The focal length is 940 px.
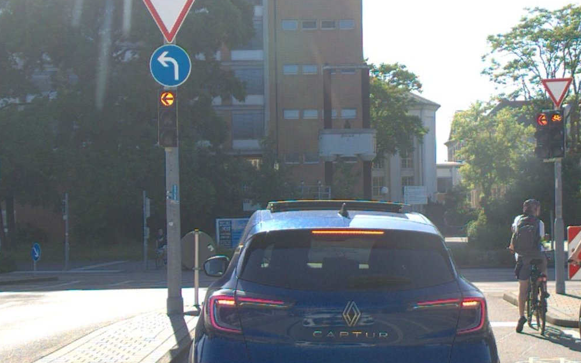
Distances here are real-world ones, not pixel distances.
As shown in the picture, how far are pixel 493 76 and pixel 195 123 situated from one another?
26981mm

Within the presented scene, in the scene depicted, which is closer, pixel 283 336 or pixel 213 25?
pixel 283 336

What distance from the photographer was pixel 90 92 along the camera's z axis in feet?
167

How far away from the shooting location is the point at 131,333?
11.4 m

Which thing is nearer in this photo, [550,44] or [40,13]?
[40,13]

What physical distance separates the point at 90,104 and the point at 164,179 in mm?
11582

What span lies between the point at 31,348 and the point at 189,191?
4243 centimetres

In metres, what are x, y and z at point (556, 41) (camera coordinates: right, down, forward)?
(18.97, -9.52, 66.27)

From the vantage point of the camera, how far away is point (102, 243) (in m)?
56.9

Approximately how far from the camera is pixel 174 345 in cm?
1035

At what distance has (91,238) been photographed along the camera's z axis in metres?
63.4

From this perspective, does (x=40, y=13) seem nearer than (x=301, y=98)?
Yes

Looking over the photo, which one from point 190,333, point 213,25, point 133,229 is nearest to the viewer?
point 190,333

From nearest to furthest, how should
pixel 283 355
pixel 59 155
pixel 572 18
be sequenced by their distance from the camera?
pixel 283 355
pixel 59 155
pixel 572 18

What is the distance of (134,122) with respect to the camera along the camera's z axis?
5373 centimetres

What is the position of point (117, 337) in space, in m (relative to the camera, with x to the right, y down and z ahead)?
(-2.03, 1.75, 11.12)

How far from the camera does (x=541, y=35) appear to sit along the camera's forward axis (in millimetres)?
69691

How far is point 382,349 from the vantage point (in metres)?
4.83

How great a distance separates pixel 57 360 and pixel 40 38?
141ft

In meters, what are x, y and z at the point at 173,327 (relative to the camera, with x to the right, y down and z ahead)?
(-1.50, 1.78, 12.02)

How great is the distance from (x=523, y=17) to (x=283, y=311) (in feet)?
214

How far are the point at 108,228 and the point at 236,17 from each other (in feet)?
55.1

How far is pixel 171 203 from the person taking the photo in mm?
53125
